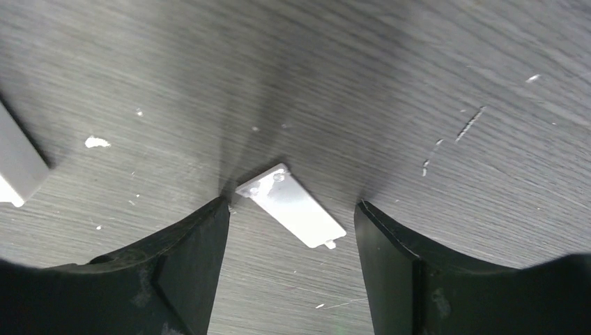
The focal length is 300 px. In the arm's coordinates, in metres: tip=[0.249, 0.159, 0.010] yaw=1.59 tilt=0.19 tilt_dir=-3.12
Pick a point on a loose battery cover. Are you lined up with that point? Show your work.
Loose battery cover: pixel (296, 207)
Going straight down, the gripper lands at: (290, 202)
Offset right in the picture ≈ 0.003 m
Offset up in the picture ≈ -0.004 m
Picture right, in the arm's axes = (cos(yaw), sin(yaw)) = (cos(1.59), sin(1.59)) = (-0.019, 1.000)
Picture up, in the arm's axes = (-sin(yaw), cos(yaw)) = (-1.000, -0.019)
Move = offset right × picture right + offset up × picture up = 0.003 × (-0.019, 1.000) + (-0.004) × (-1.000, -0.019) = (0.004, 0.003) m
Goal = tip + move = (0.249, 0.159) + (0.004, 0.003) = (0.253, 0.162) m
Distance to move = √(0.004² + 0.003²) = 0.005 m
Lined up (within 0.02 m)? 0.005 < 0.02, so yes
